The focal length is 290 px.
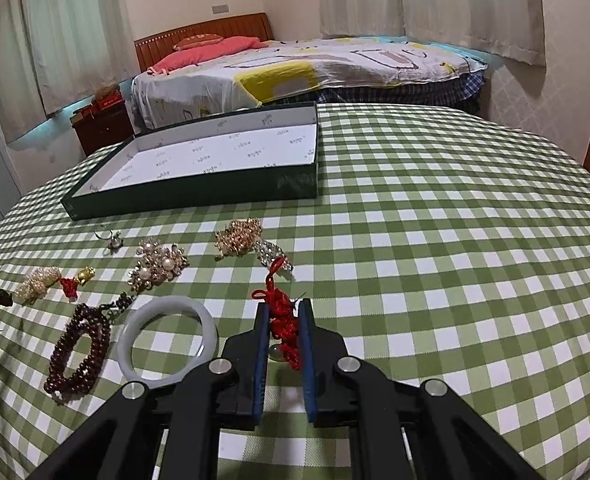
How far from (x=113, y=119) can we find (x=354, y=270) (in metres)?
2.28

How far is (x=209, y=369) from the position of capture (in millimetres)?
68

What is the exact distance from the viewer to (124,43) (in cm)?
159.3

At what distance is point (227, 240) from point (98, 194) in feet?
0.60

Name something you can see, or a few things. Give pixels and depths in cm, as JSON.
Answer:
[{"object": "red knot charm", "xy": [283, 325], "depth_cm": 11.5}]

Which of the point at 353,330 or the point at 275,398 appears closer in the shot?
the point at 275,398

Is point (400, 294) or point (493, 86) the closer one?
point (400, 294)

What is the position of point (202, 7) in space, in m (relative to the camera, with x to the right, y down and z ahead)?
(-0.844, -2.205, 1.904)

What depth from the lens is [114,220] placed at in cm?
27.7

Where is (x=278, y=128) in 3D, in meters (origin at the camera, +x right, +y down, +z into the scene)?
(-0.024, -0.169, 0.405)

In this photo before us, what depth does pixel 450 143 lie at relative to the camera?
1.071ft

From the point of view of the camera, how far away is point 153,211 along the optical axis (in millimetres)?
277

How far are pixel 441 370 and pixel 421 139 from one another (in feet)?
1.02

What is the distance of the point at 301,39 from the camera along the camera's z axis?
6.989 feet

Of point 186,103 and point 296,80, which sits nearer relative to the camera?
point 296,80

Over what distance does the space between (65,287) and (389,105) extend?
0.63 meters

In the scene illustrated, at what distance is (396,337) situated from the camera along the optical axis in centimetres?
14.5

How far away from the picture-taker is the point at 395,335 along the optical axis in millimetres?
146
